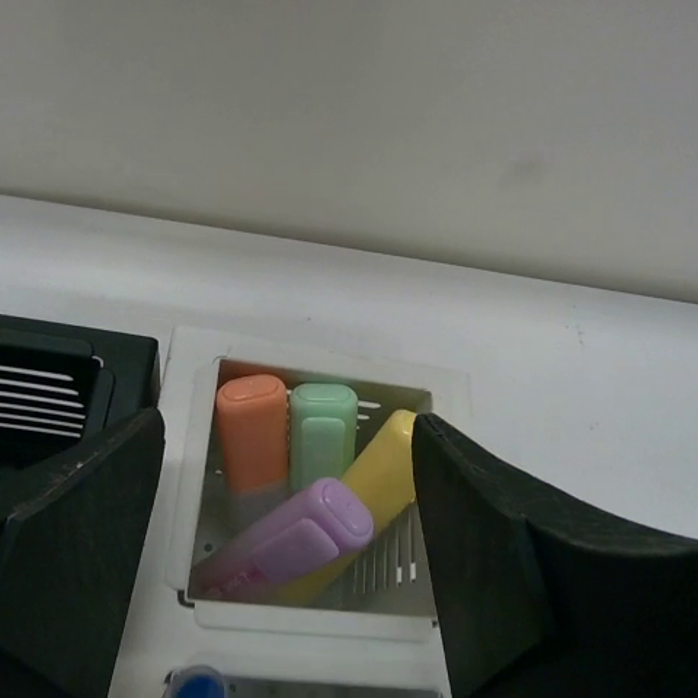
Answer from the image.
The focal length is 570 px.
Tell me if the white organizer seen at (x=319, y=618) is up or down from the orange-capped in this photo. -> down
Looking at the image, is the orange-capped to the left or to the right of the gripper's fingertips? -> left
